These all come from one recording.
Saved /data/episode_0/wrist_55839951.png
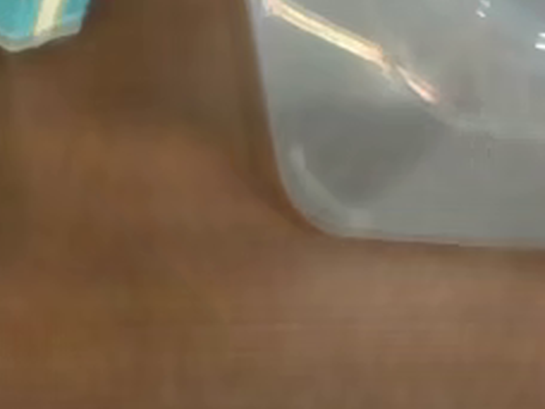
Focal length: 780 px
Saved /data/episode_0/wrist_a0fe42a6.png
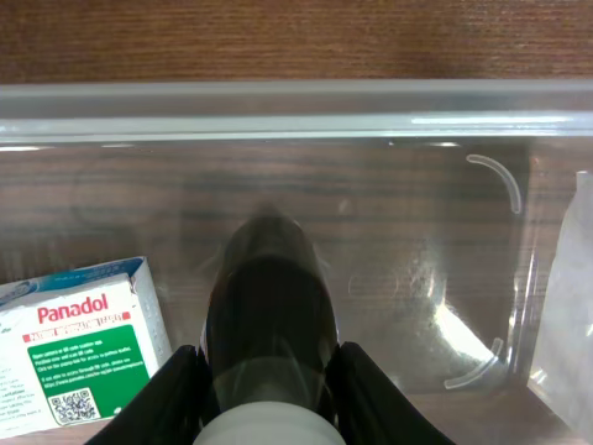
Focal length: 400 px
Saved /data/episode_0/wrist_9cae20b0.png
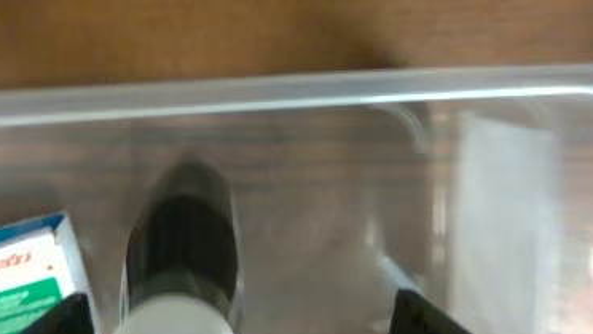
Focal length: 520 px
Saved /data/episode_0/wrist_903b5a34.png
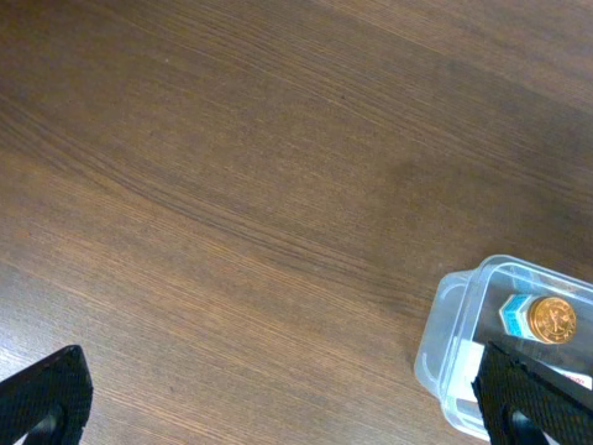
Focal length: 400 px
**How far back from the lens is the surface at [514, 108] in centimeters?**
43.2 cm

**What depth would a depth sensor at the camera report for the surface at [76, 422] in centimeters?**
8.8 cm

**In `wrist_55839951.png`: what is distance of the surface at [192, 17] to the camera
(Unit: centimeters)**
25.2 cm

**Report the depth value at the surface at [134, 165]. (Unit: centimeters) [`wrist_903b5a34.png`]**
39.7 cm

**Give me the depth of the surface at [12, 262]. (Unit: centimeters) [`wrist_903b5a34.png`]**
37.6 cm

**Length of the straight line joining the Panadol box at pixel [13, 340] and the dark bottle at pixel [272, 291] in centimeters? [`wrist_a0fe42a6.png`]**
9.3 cm

